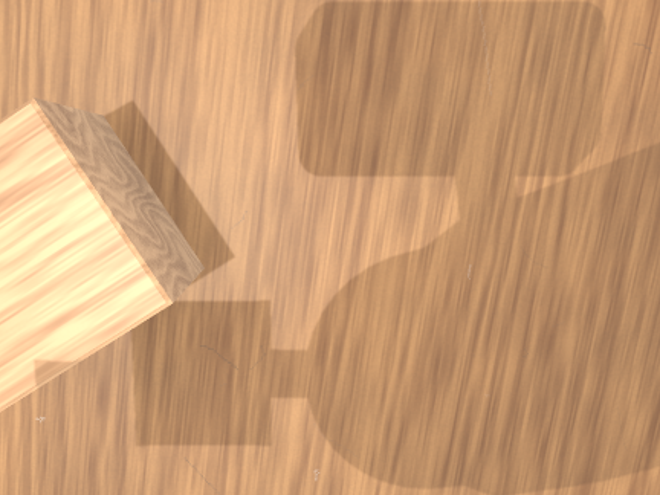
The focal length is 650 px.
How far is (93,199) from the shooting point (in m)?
0.13

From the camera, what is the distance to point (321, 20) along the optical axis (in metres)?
0.17

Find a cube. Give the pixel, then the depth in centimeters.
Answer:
(25, 251), 13.0 centimeters

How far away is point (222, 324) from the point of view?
183 millimetres

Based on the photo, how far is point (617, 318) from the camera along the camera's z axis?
189 millimetres

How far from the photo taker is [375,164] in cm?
18.0

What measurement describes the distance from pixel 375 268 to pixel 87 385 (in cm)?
8.9

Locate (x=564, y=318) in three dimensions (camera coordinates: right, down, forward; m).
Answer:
(0.067, 0.020, 0.188)

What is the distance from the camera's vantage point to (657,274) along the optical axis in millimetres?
188

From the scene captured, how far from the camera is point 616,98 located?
0.18 m

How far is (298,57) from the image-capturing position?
6.90 inches

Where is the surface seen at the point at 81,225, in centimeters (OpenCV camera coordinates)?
(-5.0, -0.4, 13.0)
